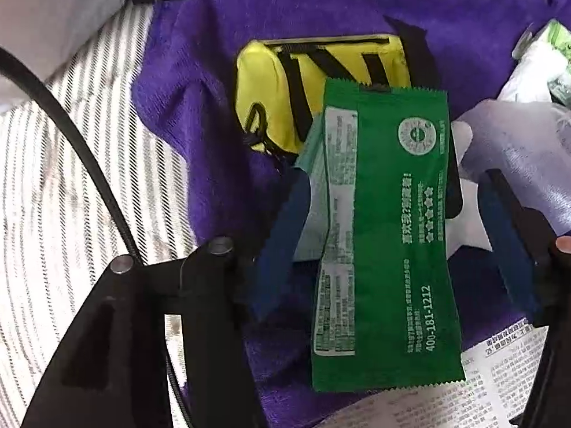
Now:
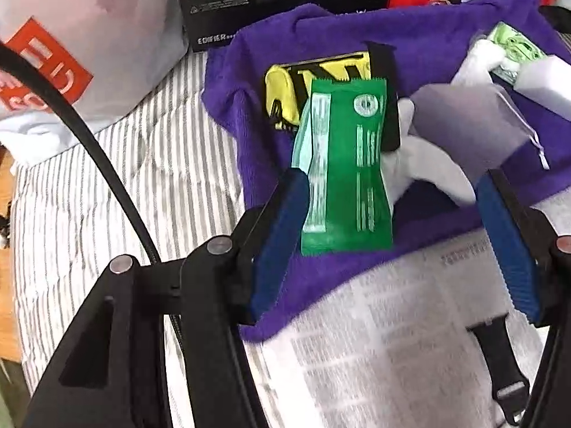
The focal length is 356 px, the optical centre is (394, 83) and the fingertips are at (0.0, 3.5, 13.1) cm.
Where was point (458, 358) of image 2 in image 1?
out of view
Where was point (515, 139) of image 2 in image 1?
out of view
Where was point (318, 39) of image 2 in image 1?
[323, 6]
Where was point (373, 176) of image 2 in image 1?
[431, 261]
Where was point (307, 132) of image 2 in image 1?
[318, 179]
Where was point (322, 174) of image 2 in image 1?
[345, 257]
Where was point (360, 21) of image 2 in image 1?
out of view
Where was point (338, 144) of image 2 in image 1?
[370, 202]
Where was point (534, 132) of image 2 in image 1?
out of view
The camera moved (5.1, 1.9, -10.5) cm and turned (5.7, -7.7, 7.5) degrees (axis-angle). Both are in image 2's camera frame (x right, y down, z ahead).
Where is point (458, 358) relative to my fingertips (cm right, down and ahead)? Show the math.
In image 1: out of view, so can't triangulate
Depth: about 17.6 cm
Right of the camera: about 4.2 cm
Down from the camera: about 17.7 cm
Offset = (right, down, depth) - fingertips = (4.2, 17.7, 17.6) - (0.0, 3.5, 13.1) = (4.2, 14.2, 4.5) cm
Between the fingers? no
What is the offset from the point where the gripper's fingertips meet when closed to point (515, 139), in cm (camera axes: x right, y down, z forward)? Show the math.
In image 1: out of view, so can't triangulate
Depth: about 26.7 cm
Right of the camera: about 9.6 cm
Down from the camera: about 4.4 cm
Offset = (right, down, depth) - fingertips = (9.6, 4.4, 26.7) - (0.0, 3.5, 13.1) = (9.6, 0.9, 13.6) cm
Between the fingers? no
